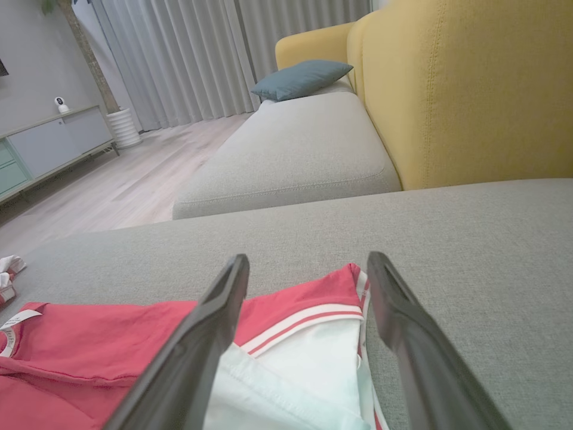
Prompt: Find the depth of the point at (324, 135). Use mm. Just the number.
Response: 869

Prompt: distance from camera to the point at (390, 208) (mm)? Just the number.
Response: 415

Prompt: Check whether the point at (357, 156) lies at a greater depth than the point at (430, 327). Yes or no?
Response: yes

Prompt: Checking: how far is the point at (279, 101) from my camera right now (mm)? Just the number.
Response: 1654

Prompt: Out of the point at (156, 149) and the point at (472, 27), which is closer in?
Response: point at (472, 27)

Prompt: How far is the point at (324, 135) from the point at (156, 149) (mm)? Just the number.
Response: 2610

